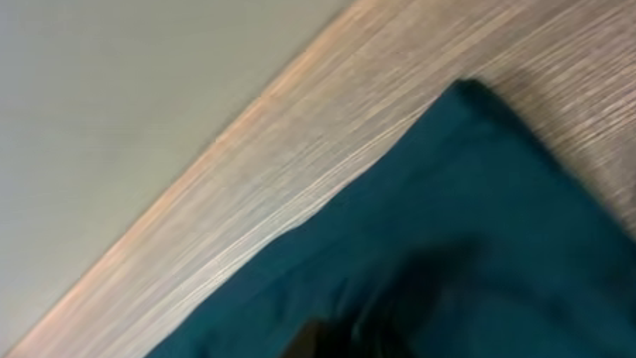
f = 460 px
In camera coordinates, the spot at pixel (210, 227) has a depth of 38.7 cm.
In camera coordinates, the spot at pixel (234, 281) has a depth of 35.2 cm.
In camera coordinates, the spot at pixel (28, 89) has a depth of 29.6 cm.
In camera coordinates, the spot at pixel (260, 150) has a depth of 36.1 cm.
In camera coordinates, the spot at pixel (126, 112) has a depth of 34.1 cm.
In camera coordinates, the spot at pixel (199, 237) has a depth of 39.4 cm.
